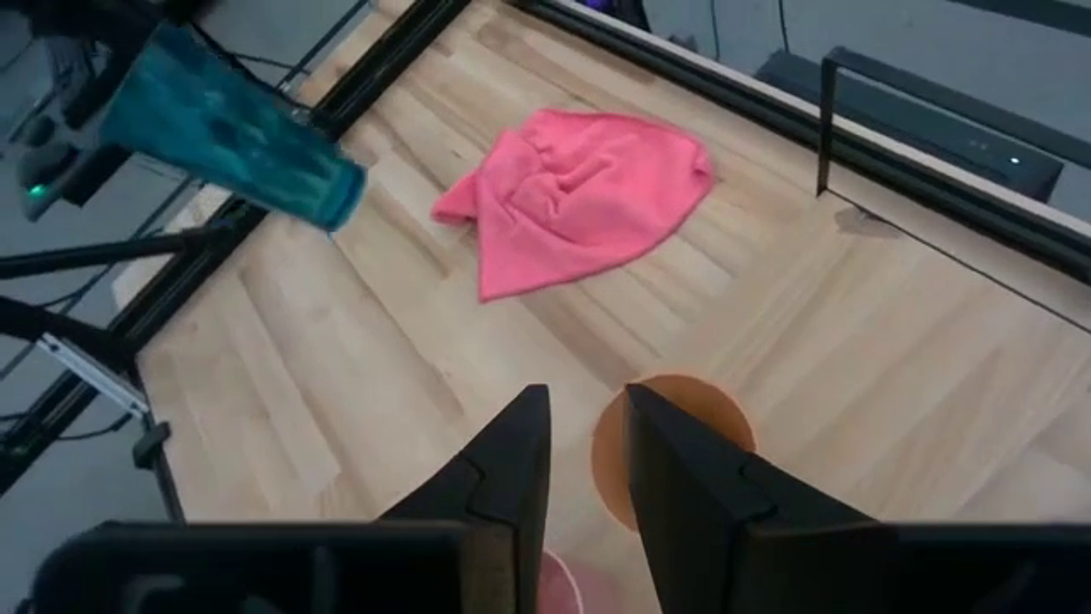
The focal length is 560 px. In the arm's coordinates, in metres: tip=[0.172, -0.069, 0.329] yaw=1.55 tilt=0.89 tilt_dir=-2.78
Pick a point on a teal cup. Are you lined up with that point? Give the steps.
Teal cup: at (191, 113)
Spot straight below the gripper: (760, 531)
Offset right in the image ~ -0.284 m
Offset up in the image ~ 0.241 m
Image right, in the arm's axes = (cos(yaw), sin(yaw)) = (cos(1.55), sin(1.55)) = (0.021, 1.000)
Image up, in the arm's axes = (-sin(yaw), cos(yaw)) = (-1.000, 0.021)
Move = offset right * image right + offset up * image up = -0.284 * (0.021, 1.000) + 0.241 * (-1.000, 0.021) = (-0.247, -0.279) m
Target = tip + move = (0.172, -0.069) + (-0.247, -0.279) = (-0.075, -0.348) m
Distance to move = sqrt((-0.247)**2 + (-0.279)**2) = 0.373 m
Lined up (within 0.02 m)? 0.373 >= 0.02, so no
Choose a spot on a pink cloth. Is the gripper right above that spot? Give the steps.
Pink cloth: at (588, 185)
Spot straight below the gripper: (760, 531)
Offset right in the image ~ -0.102 m
Offset up in the image ~ 0.309 m
Image right, in the arm's axes = (cos(yaw), sin(yaw)) = (cos(1.55), sin(1.55)) = (0.021, 1.000)
Image up, in the arm's axes = (-sin(yaw), cos(yaw)) = (-1.000, 0.021)
Move = offset right * image right + offset up * image up = -0.102 * (0.021, 1.000) + 0.309 * (-1.000, 0.021) = (-0.311, -0.096) m
Target = tip + move = (0.172, -0.069) + (-0.311, -0.096) = (-0.139, -0.165) m
Distance to move = sqrt((-0.311)**2 + (-0.096)**2) = 0.325 m
Lined up (within 0.02 m)? 0.325 >= 0.02, so no
